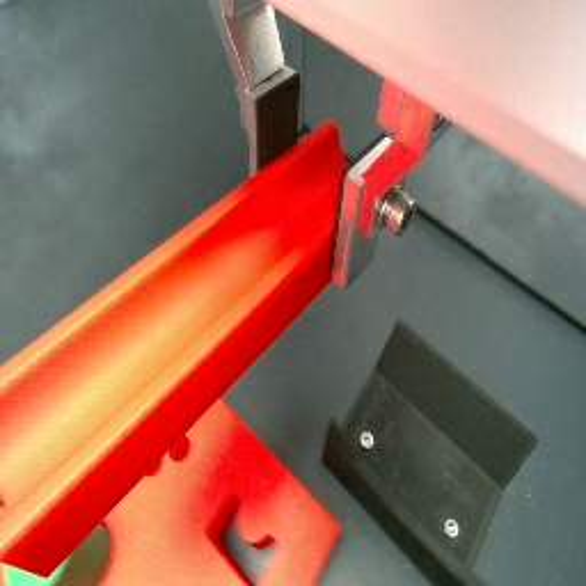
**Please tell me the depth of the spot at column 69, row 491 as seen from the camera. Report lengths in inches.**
3.7 inches

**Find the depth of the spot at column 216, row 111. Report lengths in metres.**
0.384 metres

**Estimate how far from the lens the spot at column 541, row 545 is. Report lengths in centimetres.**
26.6 centimetres

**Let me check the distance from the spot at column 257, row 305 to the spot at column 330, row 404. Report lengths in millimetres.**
212 millimetres

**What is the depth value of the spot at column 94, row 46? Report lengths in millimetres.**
320 millimetres

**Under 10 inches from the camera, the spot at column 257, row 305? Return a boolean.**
true

